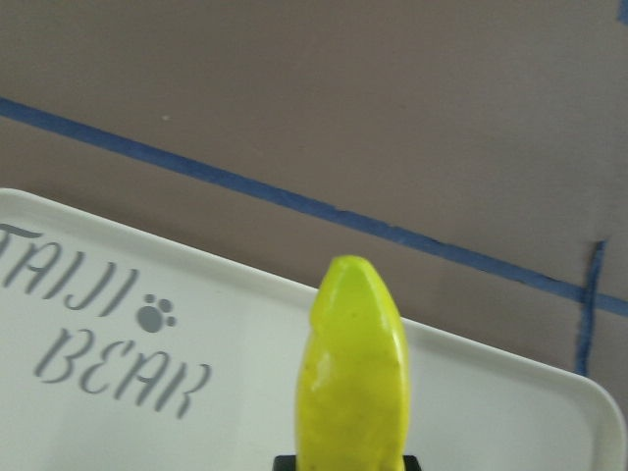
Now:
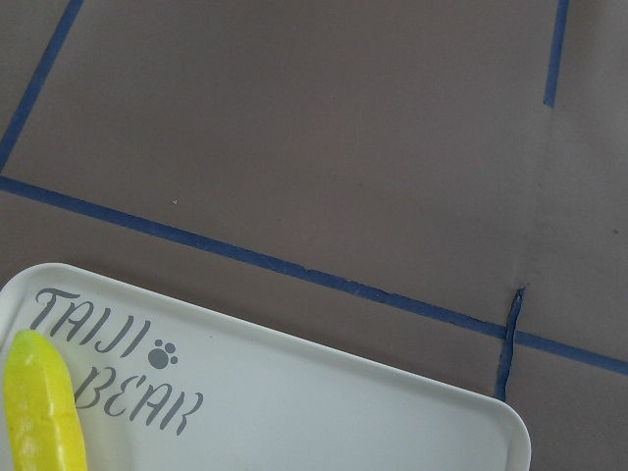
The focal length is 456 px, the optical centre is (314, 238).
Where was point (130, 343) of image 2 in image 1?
[111, 299]
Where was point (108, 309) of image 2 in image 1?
[81, 253]
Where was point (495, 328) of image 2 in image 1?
[571, 288]
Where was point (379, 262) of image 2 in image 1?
[430, 204]
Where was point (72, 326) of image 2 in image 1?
[33, 274]
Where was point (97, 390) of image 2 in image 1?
[69, 359]
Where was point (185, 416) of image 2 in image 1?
[189, 394]
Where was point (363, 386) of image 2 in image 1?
[414, 357]
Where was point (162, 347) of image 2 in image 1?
[155, 305]
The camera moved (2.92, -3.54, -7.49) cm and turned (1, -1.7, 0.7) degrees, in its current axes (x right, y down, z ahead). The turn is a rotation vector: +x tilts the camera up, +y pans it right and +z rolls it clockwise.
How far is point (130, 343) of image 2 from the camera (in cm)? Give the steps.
In image 1: (111, 299)
Lens distortion: small
With the camera's turn undone = (111, 299) rotated by (-1, 1.7, -0.7) degrees = (127, 309)
Parallax in y = 309 − 343 = -34 px
Pixels from centre = 309 − 238 = 71 px
Depth = (focal length × move down − pixels from centre × move ahead) ÷ parallax = (456 × (-3.54) − 71 × (-7.49)) ÷ (-34) = (-1614.24 − (-531.79)) ÷ (-34) = -1082.45 ÷ (-34) = 31.8 cm
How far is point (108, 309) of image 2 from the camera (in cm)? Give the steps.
In image 1: (81, 253)
Lens distortion: small
With the camera's turn undone = (81, 253) rotated by (-1, 1.7, -0.7) degrees = (98, 263)
Parallax in y = 263 − 309 = -46 px
Pixels from centre = 263 − 238 = 25 px
Depth = (focal length × move down − pixels from centre × move ahead) ÷ parallax = (456 × (-3.54) − 25 × (-7.49)) ÷ (-46) = (-1614.24 − (-187.25)) ÷ (-46) = -1426.99 ÷ (-46) = 31.0 cm
